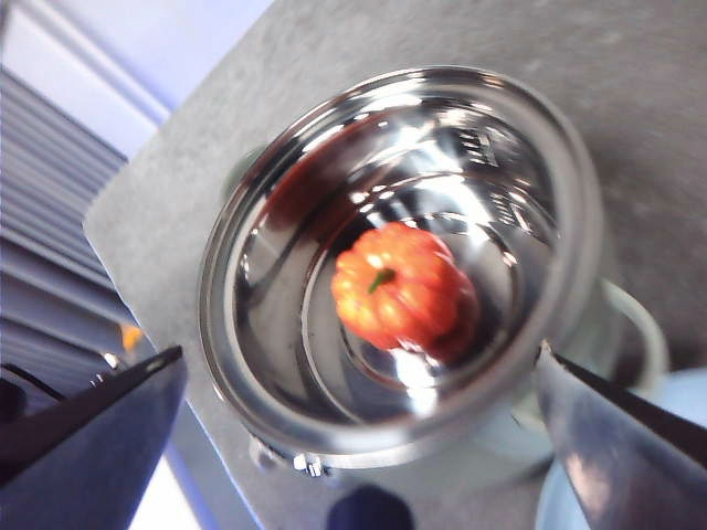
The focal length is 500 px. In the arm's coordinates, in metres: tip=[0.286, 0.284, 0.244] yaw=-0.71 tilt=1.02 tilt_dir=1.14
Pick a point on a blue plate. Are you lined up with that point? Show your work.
Blue plate: at (683, 392)
Spot straight below the gripper: (462, 452)
Gap right in the image: about 0.105 m
Gap up in the image: about 0.043 m
Image right, in the arm's axes = (cos(yaw), sin(yaw)) = (cos(-0.71), sin(-0.71)) = (0.758, -0.652)
Image up, in the arm's axes = (-sin(yaw), cos(yaw)) = (0.652, 0.758)
Move = gap right * image right + gap up * image up = 0.105 * (0.758, -0.652) + 0.043 * (0.652, 0.758) = (0.108, -0.036) m
Target = tip + move = (0.286, 0.284) + (0.108, -0.036) = (0.394, 0.248) m
Length of the move = sqrt(0.108^2 + (-0.036)^2) = 0.114 m
Lined up (within 0.02 m)? 0.114 >= 0.02, so no
